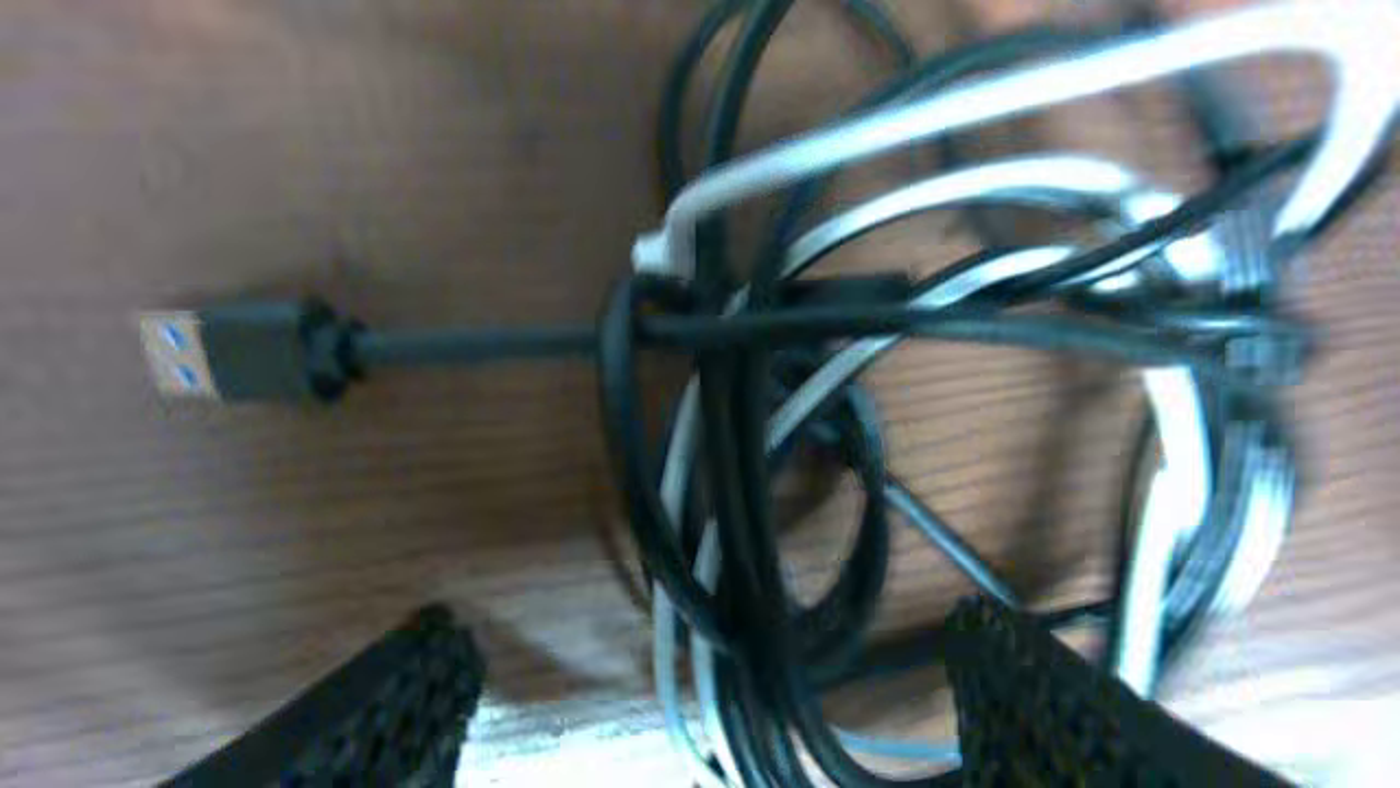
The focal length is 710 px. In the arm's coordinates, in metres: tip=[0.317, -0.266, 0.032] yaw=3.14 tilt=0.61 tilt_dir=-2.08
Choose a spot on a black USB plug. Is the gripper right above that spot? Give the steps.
Black USB plug: pixel (219, 357)
Going straight down, the gripper lands at: (633, 590)
Offset right in the image ≈ -0.065 m
Offset up in the image ≈ 0.039 m
Image right, in the arm's axes = (cos(yaw), sin(yaw)) = (cos(3.14), sin(3.14)) = (-1.000, 0.002)
Image up, in the arm's axes = (-sin(yaw), cos(yaw)) = (-0.002, -1.000)
Move = offset right × image right + offset up × image up = -0.065 × (-1.000, 0.002) + 0.039 × (-0.002, -1.000) = (0.065, -0.039) m
Target = tip + move = (0.317, -0.266) + (0.065, -0.039) = (0.382, -0.305) m
Distance to move = √(0.065² + (-0.039)²) = 0.076 m
Lined up (within 0.02 m)? 0.076 ≥ 0.02, so no
